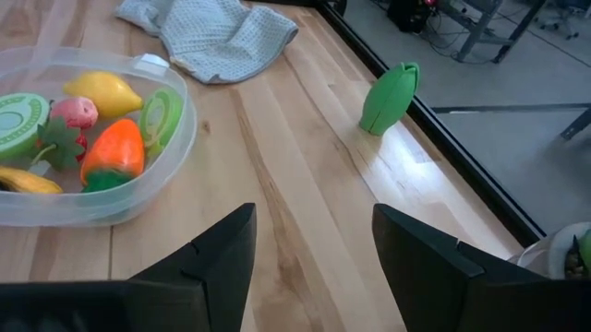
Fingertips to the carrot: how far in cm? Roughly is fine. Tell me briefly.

The fingertips are 18 cm from the carrot.

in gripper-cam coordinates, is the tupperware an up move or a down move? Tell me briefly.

Needs to go up.

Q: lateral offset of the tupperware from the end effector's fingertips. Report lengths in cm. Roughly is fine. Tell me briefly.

About 24 cm to the left.

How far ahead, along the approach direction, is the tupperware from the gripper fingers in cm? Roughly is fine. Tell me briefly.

About 19 cm along the axis.

